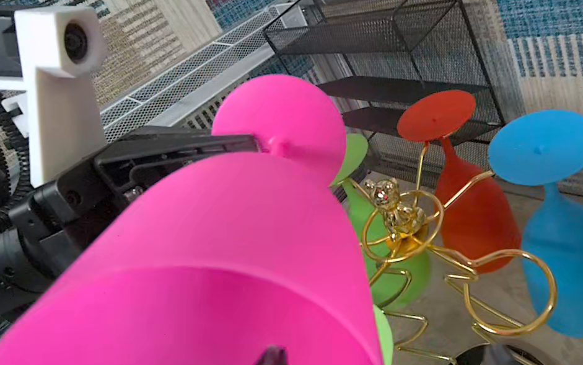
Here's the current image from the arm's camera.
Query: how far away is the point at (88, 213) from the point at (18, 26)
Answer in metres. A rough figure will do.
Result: 0.09 m.
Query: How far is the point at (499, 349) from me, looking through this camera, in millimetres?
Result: 88 mm.
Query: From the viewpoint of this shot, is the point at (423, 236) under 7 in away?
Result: Nope.
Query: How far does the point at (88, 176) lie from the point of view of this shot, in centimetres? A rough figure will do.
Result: 24 cm.
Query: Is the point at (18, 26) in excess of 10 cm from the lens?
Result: Yep.
